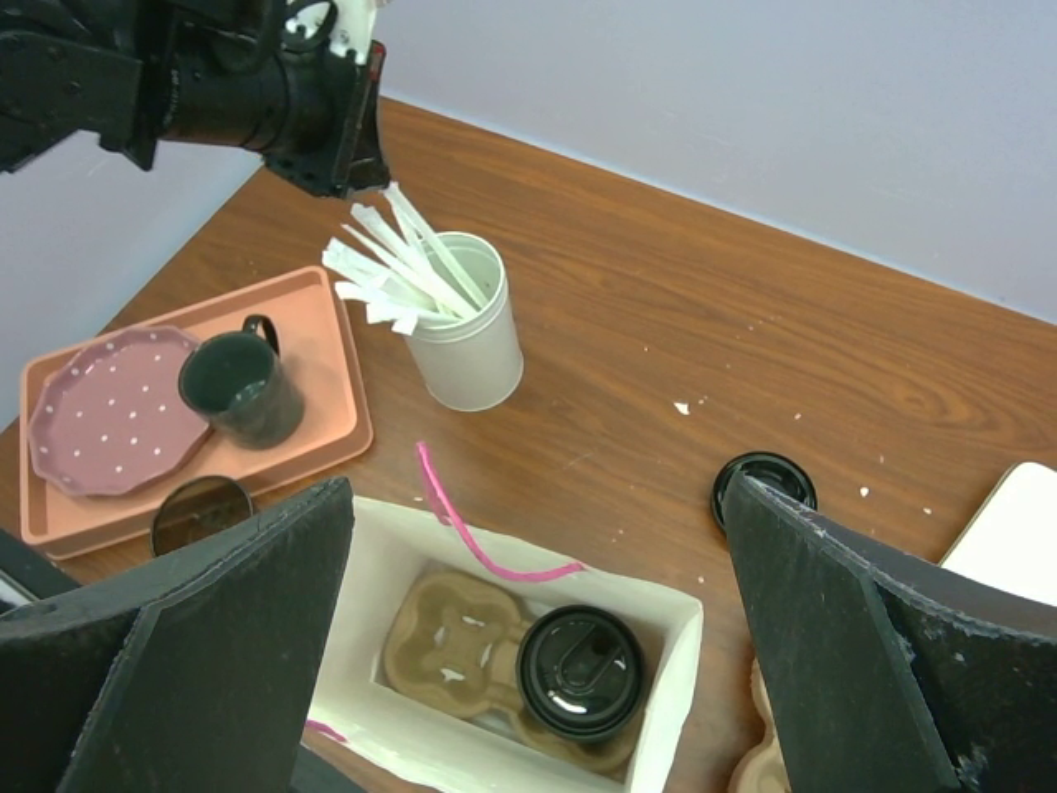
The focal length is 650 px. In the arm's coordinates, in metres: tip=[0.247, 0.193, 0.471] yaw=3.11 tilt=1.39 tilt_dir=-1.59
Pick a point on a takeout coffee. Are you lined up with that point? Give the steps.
Takeout coffee: at (582, 669)
Spot straight below the gripper: (580, 675)
Offset right in the image ~ 0.001 m
Offset up in the image ~ 0.003 m
Image right, in the arm's axes = (cos(yaw), sin(yaw)) = (cos(3.11), sin(3.11)) = (-1.000, 0.032)
Image up, in the arm's axes = (-sin(yaw), cos(yaw)) = (-0.032, -1.000)
Move = offset right * image right + offset up * image up = 0.001 * (-1.000, 0.032) + 0.003 * (-0.032, -1.000) = (-0.001, -0.003) m
New position = tip + move = (0.247, 0.193) + (-0.001, -0.003) = (0.246, 0.190) m
Length of the move = sqrt((-0.001)**2 + (-0.003)**2) = 0.003 m
Lined up (within 0.02 m)? 0.003 < 0.02, so yes
